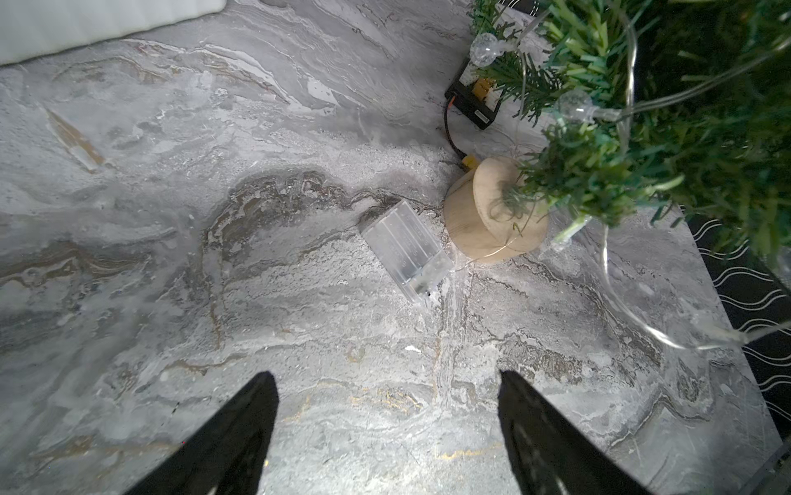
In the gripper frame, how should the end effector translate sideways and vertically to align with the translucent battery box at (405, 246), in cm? To center the translucent battery box at (405, 246) on the tool axis, the gripper moves 1.4 centimeters to the right and 3.1 centimeters down.
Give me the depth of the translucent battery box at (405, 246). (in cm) The translucent battery box at (405, 246) is at a depth of 24.5 centimeters.
